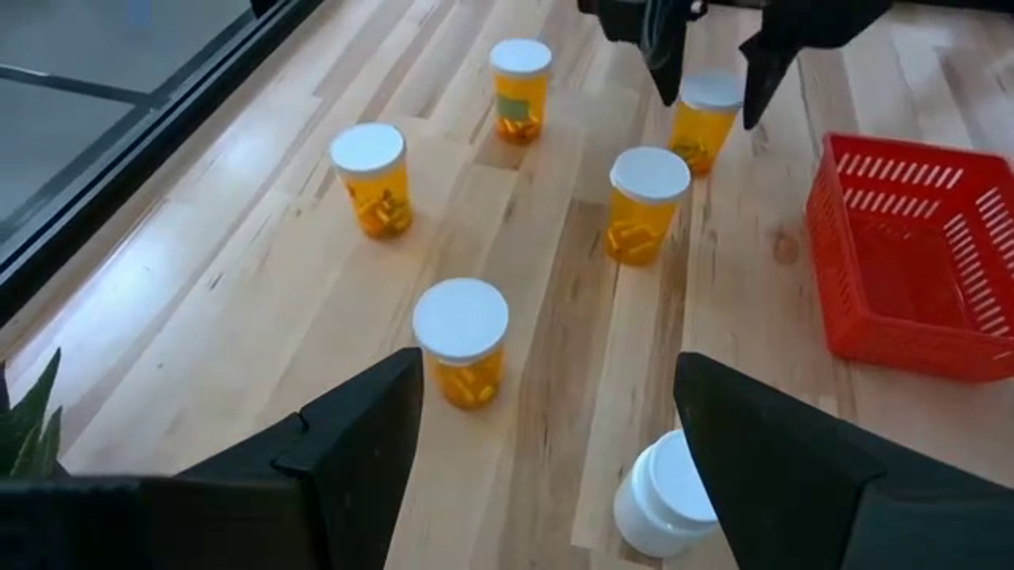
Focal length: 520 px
**Question:** Which way should the camera pan to push the basket at (910, 205) out of the frame as quickly as possible: right or left?
**Answer:** left

**Question:** If the image were flipped so that left becomes right, which side of the white cap at (460, 317) would the translucent orange pill bottle at (650, 174) be on, left or right?
**Answer:** left

**Question:** Suppose you stand behind the camera facing the same way. Which shoulder, right or left, is the basket at (910, 205) farther from?
**Answer:** left

**Question:** From the camera's view, the space between the translucent orange pill bottle at (650, 174) and the white cap at (460, 317) lies on which side of the translucent orange pill bottle at (650, 174), left or right?
**Answer:** left

